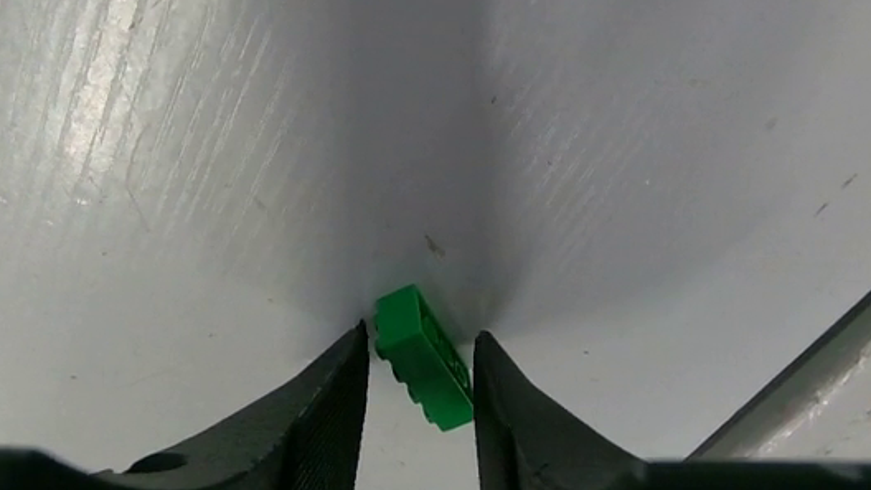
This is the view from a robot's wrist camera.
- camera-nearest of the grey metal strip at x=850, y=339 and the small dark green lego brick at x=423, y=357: the small dark green lego brick
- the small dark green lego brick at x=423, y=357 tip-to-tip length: 3.5 centimeters
